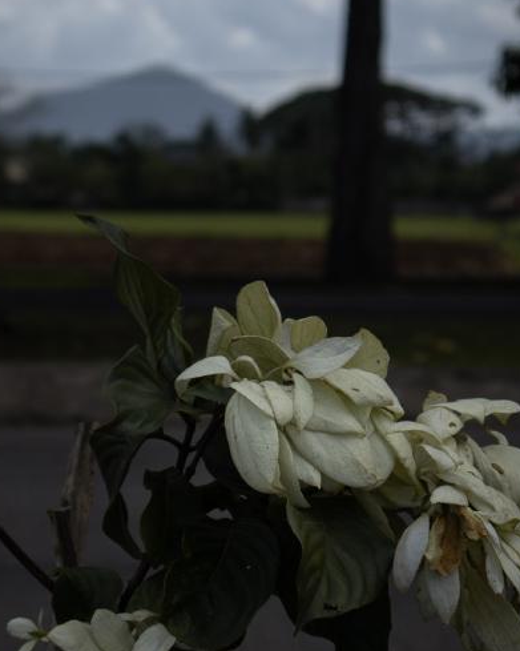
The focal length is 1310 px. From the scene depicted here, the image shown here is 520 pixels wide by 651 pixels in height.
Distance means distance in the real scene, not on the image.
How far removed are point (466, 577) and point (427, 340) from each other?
9226 millimetres

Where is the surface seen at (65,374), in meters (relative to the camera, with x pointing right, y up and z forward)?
(-1.10, -0.28, 7.42)

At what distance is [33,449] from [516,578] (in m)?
5.49

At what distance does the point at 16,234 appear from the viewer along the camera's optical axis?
3058cm

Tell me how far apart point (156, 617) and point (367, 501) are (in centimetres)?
24

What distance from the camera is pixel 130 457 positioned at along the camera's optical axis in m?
1.39

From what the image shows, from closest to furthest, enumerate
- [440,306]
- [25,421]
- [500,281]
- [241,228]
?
[25,421] → [440,306] → [500,281] → [241,228]

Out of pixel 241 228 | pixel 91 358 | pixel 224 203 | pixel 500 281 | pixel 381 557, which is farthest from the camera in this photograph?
pixel 224 203

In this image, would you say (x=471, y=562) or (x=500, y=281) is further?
(x=500, y=281)

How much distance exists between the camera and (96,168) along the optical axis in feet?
156

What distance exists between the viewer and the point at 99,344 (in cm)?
989

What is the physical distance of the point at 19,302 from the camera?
45.8ft

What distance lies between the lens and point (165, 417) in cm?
134

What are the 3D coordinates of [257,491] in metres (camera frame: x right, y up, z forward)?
(0.00, -0.17, 1.34)

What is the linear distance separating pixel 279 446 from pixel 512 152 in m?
46.5

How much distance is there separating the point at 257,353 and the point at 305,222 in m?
37.0

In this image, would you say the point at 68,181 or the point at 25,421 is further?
the point at 68,181

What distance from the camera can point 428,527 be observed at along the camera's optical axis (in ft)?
4.05

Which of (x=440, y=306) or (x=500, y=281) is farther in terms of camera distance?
(x=500, y=281)

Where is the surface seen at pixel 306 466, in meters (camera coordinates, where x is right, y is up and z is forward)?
(0.04, -0.13, 1.23)

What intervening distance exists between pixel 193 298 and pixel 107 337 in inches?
178

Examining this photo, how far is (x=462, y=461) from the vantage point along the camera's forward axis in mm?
1300

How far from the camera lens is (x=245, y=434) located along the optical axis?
1.20 metres
